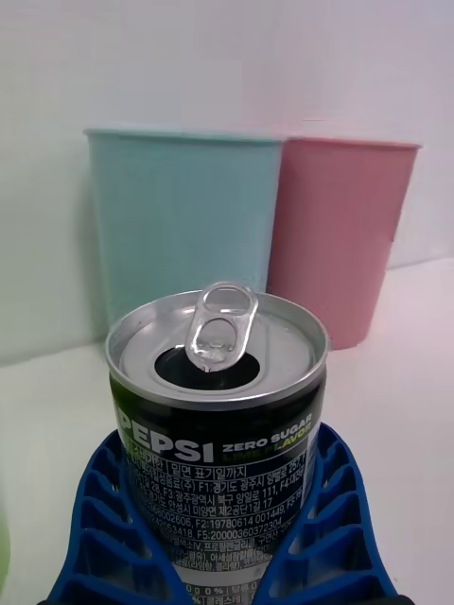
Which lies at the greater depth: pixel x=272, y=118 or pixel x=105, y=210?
I'd go with pixel x=272, y=118.
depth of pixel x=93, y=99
About 33.1 cm.
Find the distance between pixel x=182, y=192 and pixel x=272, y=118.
Around 24.8 cm, point to point.
